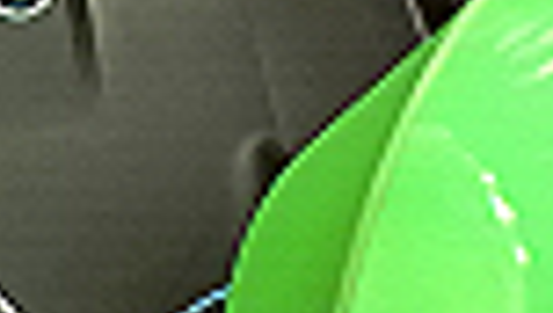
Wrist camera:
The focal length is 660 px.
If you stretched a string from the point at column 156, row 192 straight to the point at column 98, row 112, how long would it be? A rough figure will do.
I'd say 7 centimeters.

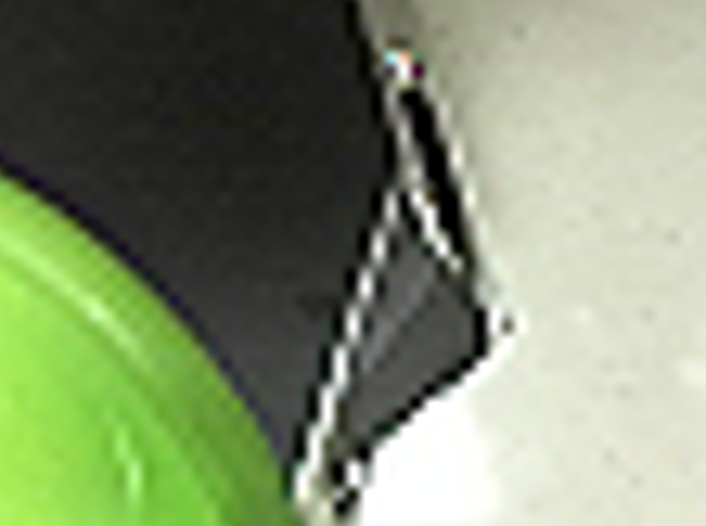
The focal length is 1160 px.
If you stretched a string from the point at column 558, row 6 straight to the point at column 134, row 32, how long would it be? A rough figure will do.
I'd say 36 centimeters.

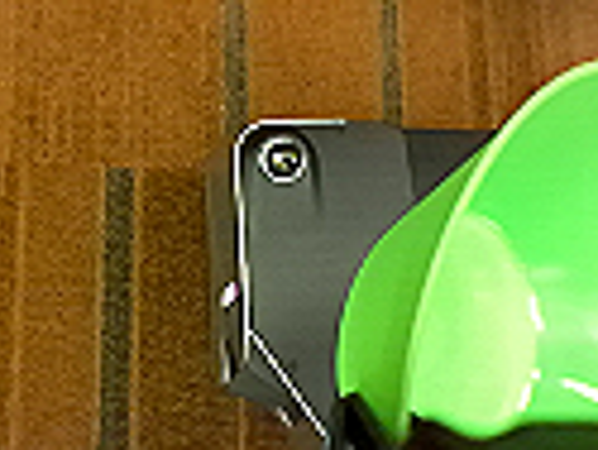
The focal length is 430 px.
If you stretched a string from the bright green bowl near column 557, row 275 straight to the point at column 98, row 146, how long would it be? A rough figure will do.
I'd say 71 centimeters.

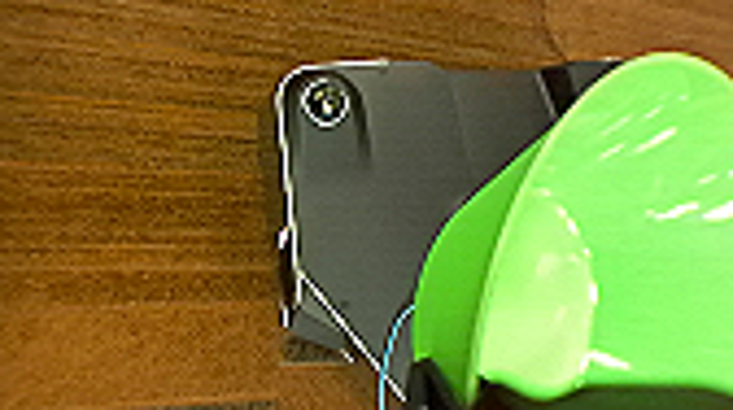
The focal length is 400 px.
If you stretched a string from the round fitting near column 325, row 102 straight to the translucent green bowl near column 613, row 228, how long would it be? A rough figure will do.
I'd say 37 centimeters.

